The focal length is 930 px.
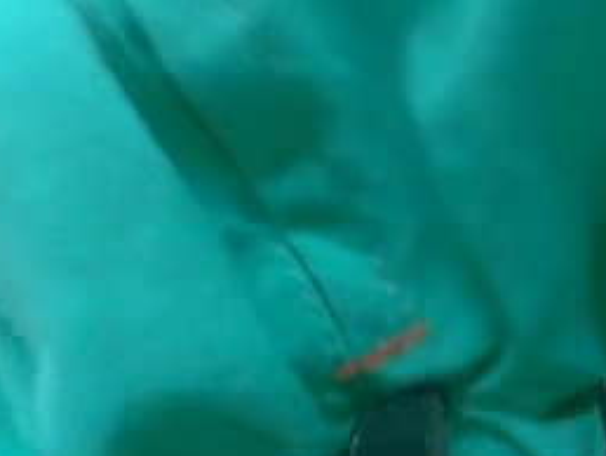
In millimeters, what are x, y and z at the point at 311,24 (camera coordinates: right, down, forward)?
(1, -17, 79)

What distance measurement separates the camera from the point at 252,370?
8.0 cm

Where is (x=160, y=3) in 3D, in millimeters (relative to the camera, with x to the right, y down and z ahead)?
(-11, -18, 78)

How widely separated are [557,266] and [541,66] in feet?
0.07

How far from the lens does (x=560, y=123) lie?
78 mm

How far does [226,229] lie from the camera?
0.09 metres

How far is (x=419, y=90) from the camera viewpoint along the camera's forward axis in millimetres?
80

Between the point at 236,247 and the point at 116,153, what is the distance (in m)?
0.01

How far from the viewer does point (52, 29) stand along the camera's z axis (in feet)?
0.25

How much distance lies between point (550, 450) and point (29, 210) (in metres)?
0.06

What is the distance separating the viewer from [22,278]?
2.90 inches

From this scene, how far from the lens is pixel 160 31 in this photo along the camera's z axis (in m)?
0.08

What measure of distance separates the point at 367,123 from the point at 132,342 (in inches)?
1.09

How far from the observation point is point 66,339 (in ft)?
0.24

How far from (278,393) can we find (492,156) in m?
0.03

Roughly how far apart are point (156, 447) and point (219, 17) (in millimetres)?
35

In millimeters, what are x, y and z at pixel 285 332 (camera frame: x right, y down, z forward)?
(-1, 10, 86)

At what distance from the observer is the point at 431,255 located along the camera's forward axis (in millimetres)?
87
